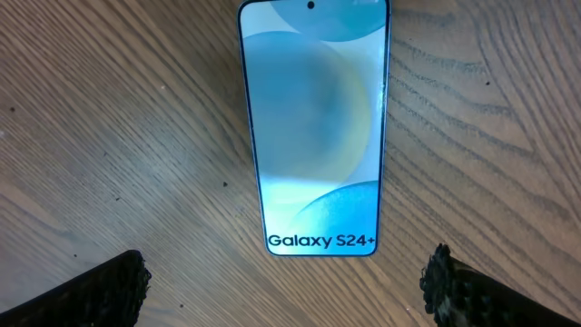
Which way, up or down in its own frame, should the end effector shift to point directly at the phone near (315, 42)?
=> up
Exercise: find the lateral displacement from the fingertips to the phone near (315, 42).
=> right by 0.013 metres
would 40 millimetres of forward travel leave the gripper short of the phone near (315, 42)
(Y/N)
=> Y
